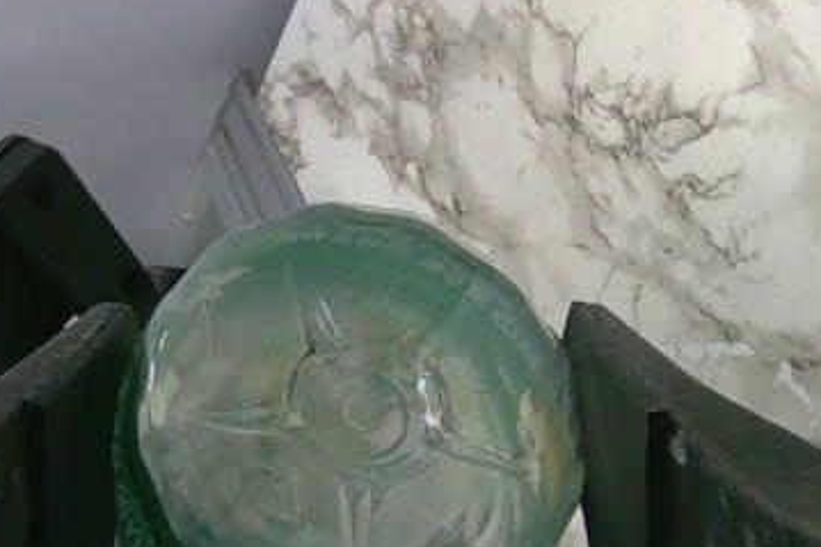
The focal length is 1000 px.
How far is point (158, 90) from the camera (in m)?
0.785
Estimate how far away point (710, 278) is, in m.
0.378
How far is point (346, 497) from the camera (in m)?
0.119
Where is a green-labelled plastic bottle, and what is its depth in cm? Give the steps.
Location: (351, 468)
Edge pixels: (116, 463), (576, 497)
Span in pixels = √((576 − 116)² + (497 − 463)²) = 461 px
True span ≈ 5.8 cm
Distance = focal length × true span / span in pixels = 1000 × 5.8 / 461 = 12.6 cm
